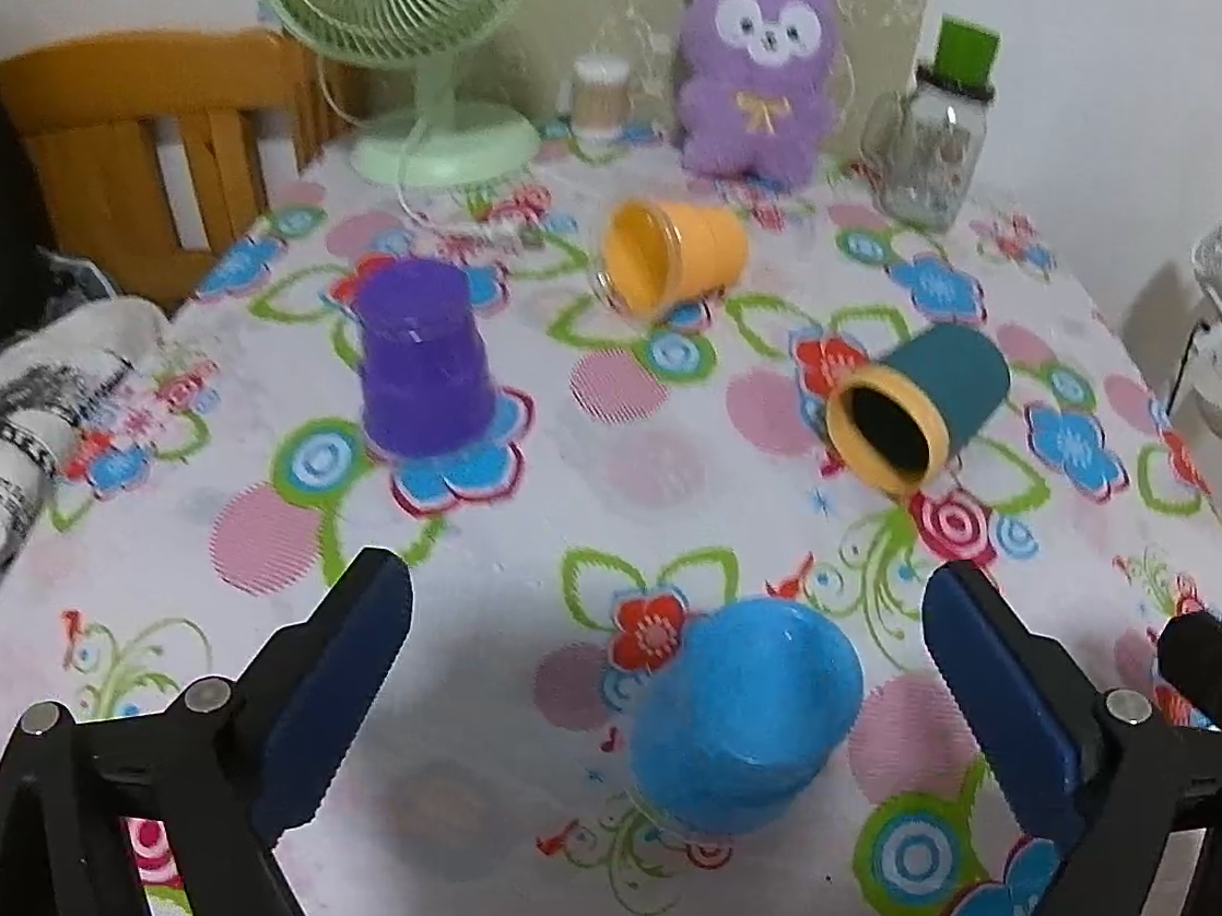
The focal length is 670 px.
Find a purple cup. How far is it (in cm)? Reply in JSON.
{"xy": [422, 373], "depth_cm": 28.1}
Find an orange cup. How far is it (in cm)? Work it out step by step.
Location: (646, 265)
Opposite edges: (600, 254), (742, 269)
Size in the image = √((742 - 600)² + (269 - 254)²) = 143 px
Physical size ≈ 9.1 cm
Depth = focal length · physical size / size in the image = 670 · 9.1 / 143 = 42.6 cm
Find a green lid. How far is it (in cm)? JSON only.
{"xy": [968, 47], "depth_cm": 46.5}
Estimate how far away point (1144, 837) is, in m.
0.045
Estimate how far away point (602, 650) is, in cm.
25.1
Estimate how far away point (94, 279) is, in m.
0.688
